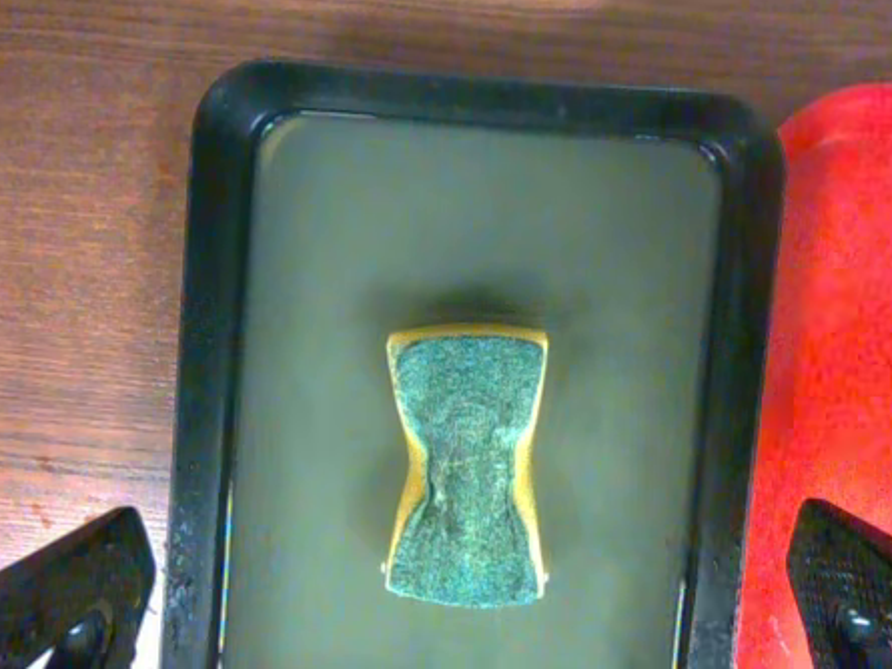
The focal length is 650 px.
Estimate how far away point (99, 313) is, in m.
0.256
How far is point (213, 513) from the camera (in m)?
0.237
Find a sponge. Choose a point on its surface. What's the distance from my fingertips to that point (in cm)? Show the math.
Where the fingertips would meet: pixel (468, 539), depth ~ 9.5 cm
Sponge: pixel (466, 367), depth ~ 21.9 cm
Ahead = object depth - fingertip depth = 21.9 - 9.5 = 12.4 cm
Right of the fingertips ~ -0.2 cm
Down from the fingertips ~ -1.4 cm
Total distance = sqrt(ahead**2 + right**2 + down**2) = sqrt(12.4**2 + (-0.2)**2 + (-1.4)**2) = 12.5 cm
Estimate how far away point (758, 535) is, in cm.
24.3
